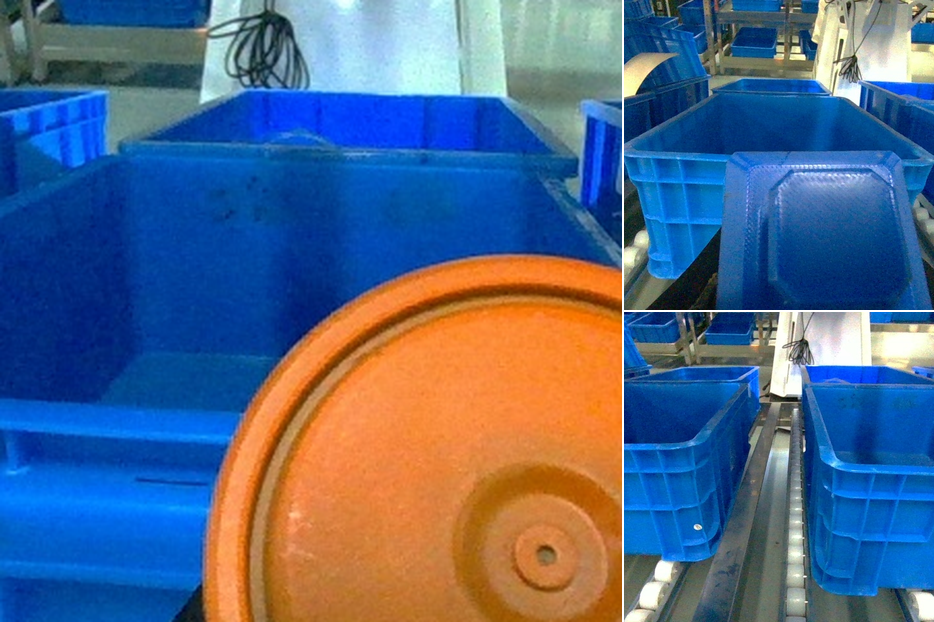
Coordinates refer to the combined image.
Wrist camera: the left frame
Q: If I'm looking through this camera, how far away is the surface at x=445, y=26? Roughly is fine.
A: Roughly 1258 mm from the viewpoint.
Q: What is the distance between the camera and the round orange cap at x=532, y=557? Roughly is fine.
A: About 60 mm.
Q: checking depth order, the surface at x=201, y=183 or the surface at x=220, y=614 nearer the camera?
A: The surface at x=220, y=614 is nearer the lens.
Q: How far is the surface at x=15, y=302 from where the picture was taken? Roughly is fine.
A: Close to 454 mm.
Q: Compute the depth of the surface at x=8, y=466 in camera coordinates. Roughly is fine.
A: Its depth is about 221 mm.
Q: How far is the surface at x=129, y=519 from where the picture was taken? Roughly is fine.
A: Its depth is about 214 mm.
